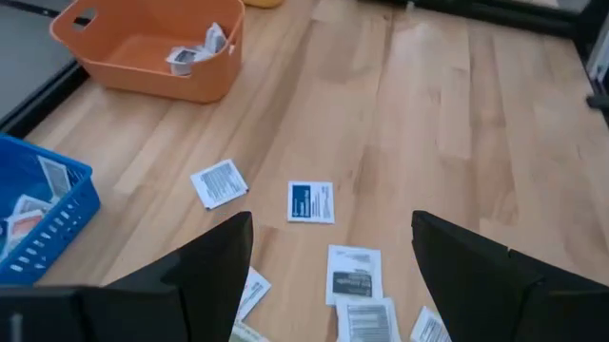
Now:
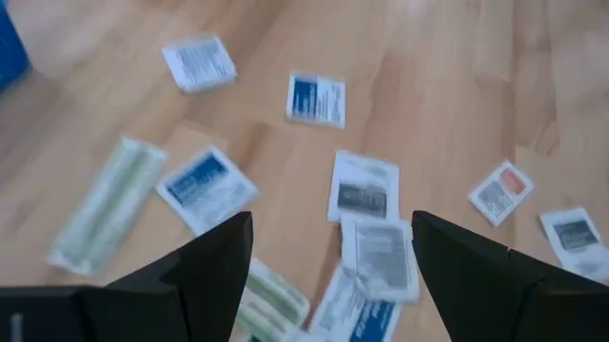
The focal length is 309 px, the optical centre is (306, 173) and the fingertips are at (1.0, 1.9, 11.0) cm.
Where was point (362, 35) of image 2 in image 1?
[344, 137]
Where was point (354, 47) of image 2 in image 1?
[338, 149]
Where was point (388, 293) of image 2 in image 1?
out of view
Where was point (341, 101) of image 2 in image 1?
[330, 199]
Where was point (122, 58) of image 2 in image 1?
[162, 188]
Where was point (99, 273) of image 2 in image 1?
out of view
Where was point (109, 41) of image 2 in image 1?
[152, 175]
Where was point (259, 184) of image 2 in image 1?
[270, 280]
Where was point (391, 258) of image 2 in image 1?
[377, 332]
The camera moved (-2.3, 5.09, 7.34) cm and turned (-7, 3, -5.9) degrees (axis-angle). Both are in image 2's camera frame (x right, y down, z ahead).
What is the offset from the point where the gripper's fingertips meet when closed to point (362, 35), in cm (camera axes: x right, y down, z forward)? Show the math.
In image 1: (344, 137)
Lens distortion: small
Corrected for the turn = (344, 137) rotated by (7, -3, 5.9) degrees = (334, 102)
Shift in y = 102 - 35 = 67 px
Pixels from centre = 102 - 173 = -71 px
Depth = (focal length * move down - pixels from centre * move ahead) / shift = (309 * 5.09 - (-71) * 7.34) / 67 = (1572.81 - (-521.14)) / 67 = 2093.95 / 67 = 31.3 cm
Right of the camera: about 5.6 cm
Down from the camera: about -14.1 cm
Offset = (right, down, depth) - fingertips = (5.6, -14.1, 31.3) - (1.0, 1.9, 11.0) = (4.6, -16.0, 20.3) cm
Between the fingers? no
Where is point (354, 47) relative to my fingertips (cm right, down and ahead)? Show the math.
In image 1: (338, 149)
Lens distortion: small
Corrected for the turn = (338, 149) rotated by (7, -3, 5.9) degrees = (326, 113)
Shift in y = 113 - 47 = 66 px
Pixels from centre = 113 - 173 = -60 px
Depth = (focal length * move down - pixels from centre * move ahead) / shift = (309 * 5.09 - (-60) * 7.34) / 66 = (1572.81 - (-440.4)) / 66 = 2013.21 / 66 = 30.5 cm
Right of the camera = (x - centre x) * depth / focal length = (354 - 306) * 30.5 / 309 = 4.7 cm
Down from the camera = (y - centre y) * depth / focal length = (47 - 173) * 30.5 / 309 = -12.4 cm
Offset = (right, down, depth) - fingertips = (4.7, -12.4, 30.5) - (1.0, 1.9, 11.0) = (3.7, -14.3, 19.5) cm
Between the fingers? no
